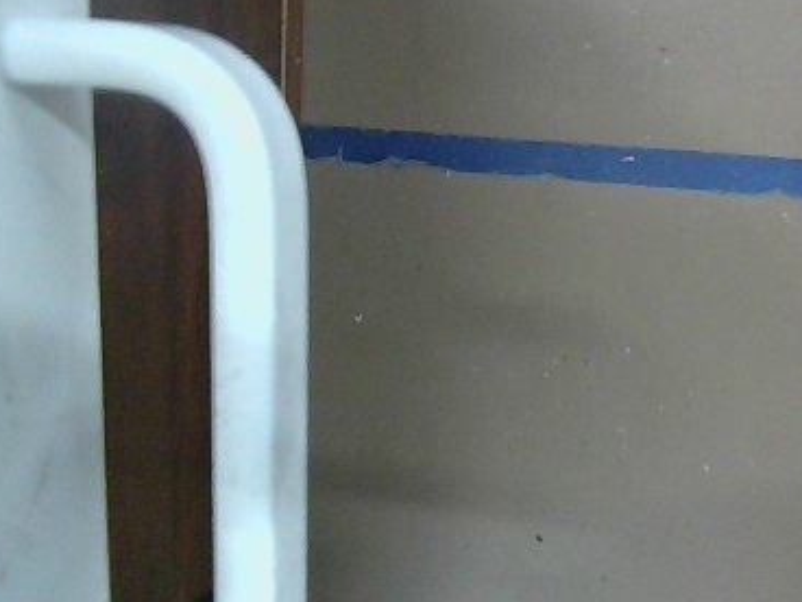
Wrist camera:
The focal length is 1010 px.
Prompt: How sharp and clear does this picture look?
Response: It looks rather soft and grainy, with the pale areas on the left very bright.

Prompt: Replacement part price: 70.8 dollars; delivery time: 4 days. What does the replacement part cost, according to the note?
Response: The replacement part costs 70.8 dollars.

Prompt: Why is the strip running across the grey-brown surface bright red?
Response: It isn't red; it's blue.

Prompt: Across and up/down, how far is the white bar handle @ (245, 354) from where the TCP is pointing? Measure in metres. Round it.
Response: 0.04 left and 0.05 up

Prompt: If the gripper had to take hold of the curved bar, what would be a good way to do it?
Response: Close around its long straight section, away from the bend.

